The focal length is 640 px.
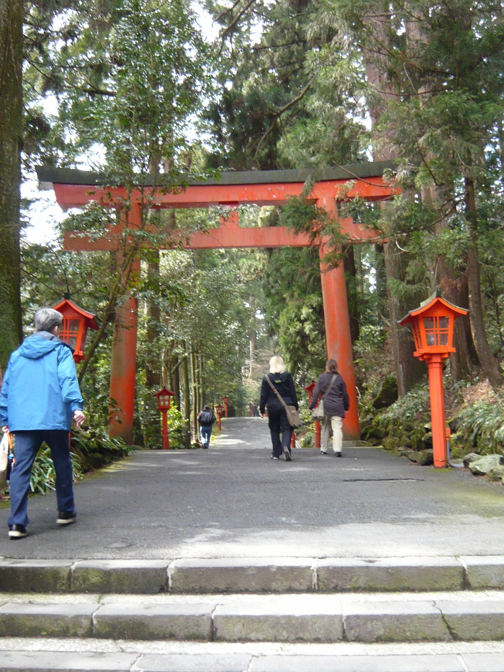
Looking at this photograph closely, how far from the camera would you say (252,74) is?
57.0 ft

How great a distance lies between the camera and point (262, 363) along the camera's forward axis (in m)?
50.6

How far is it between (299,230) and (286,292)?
6.96m

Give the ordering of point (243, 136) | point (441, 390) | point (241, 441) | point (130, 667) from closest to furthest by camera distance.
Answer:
point (130, 667), point (441, 390), point (243, 136), point (241, 441)

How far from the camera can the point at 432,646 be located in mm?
3264

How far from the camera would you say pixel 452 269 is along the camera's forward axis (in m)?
10.6

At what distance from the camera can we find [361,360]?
19.0 meters

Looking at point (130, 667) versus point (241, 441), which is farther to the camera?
point (241, 441)

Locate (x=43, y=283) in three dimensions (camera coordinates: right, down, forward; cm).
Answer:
(-349, -87, 1074)

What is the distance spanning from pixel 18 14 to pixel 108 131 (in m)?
1.97

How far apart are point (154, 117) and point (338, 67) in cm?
301

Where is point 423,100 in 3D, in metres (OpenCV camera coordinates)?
(2.80, -3.84, 10.44)

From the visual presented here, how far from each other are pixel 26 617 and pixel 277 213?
16057 mm

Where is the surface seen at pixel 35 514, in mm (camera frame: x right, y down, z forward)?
(-1828, 1512, 5414)

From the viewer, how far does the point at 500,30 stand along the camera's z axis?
9.31m

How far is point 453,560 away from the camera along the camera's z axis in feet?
12.4

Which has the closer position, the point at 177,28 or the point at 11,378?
the point at 11,378

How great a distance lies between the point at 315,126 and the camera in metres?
11.9

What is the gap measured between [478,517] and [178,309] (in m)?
18.4

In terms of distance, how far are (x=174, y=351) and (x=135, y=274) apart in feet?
43.4

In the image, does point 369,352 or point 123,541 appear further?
point 369,352

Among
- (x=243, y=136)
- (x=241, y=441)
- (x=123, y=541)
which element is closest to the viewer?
(x=123, y=541)

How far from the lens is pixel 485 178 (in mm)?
9953
